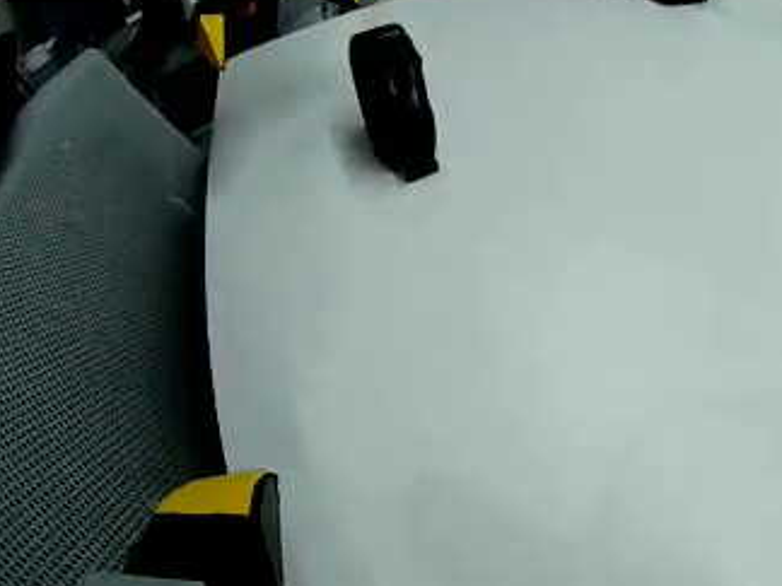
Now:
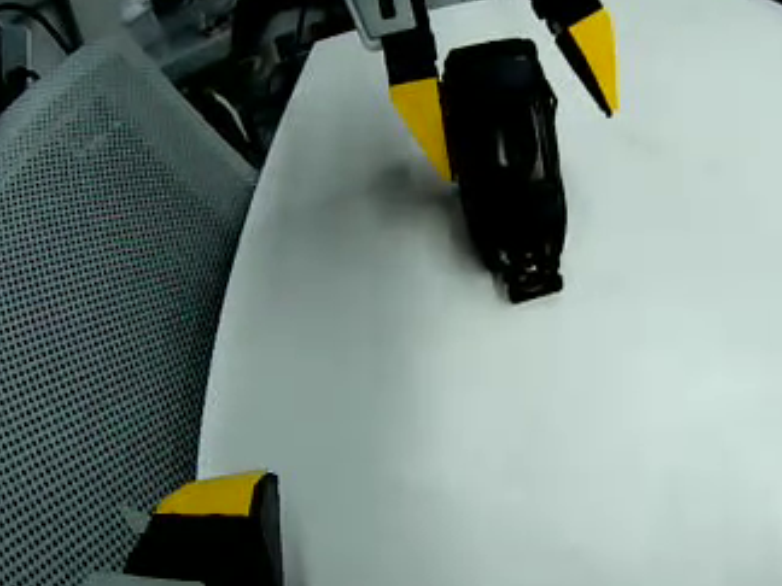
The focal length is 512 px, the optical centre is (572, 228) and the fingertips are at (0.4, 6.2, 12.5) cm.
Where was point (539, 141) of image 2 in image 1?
[414, 80]
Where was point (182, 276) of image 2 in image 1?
[161, 257]
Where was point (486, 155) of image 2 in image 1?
[382, 89]
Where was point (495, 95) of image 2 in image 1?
[390, 55]
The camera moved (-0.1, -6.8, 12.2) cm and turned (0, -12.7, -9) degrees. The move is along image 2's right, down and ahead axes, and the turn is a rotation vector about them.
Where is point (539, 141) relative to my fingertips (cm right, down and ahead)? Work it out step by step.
Same point in image 1: (414, 80)
Lens distortion: too large to triangulate
Depth ≈ 21.5 cm
Right of the camera = (x − centre x) × depth ÷ focal length = (539 − 572) × 21.5 ÷ 512 = -1.4 cm
Down from the camera = (y − centre y) × depth ÷ focal length = (141 − 228) × 21.5 ÷ 512 = -3.7 cm
Offset = (right, down, depth) − fingertips = (-1.4, -3.7, 21.5) − (0.4, 6.2, 12.5) = (-1.8, -9.9, 9.0) cm
Would the fingertips close on that exact spot? no
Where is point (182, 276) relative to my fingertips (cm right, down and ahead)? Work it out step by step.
Same point in image 1: (161, 257)
Lens distortion: too large to triangulate
Depth ≈ 23.7 cm
Right of the camera ≈ -23.0 cm
Down from the camera ≈ 2.8 cm
Offset = (right, down, depth) − fingertips = (-23.0, 2.8, 23.7) − (0.4, 6.2, 12.5) = (-23.4, -3.4, 11.2) cm
Would the fingertips close on that exact spot? no
